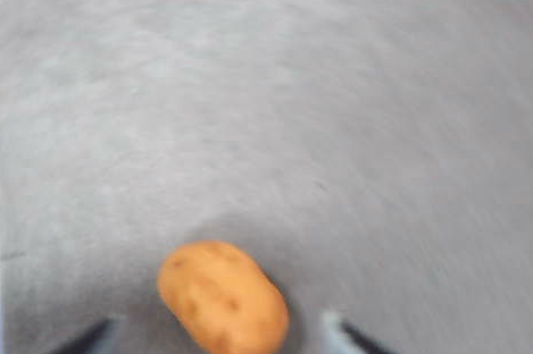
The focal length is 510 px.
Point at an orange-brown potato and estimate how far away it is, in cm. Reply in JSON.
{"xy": [223, 301], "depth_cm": 29.8}
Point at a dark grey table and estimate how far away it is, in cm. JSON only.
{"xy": [401, 129], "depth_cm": 40.8}
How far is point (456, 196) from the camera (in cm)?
37.6
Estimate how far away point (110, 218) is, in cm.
38.9
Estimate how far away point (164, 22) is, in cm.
48.4
